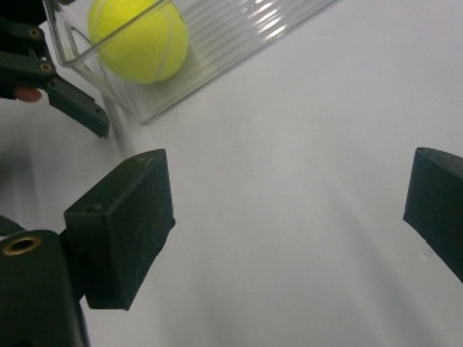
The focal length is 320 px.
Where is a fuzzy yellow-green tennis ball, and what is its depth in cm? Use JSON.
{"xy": [142, 54], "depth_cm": 21.3}
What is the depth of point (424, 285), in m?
0.153
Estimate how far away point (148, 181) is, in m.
0.084
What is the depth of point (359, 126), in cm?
19.5
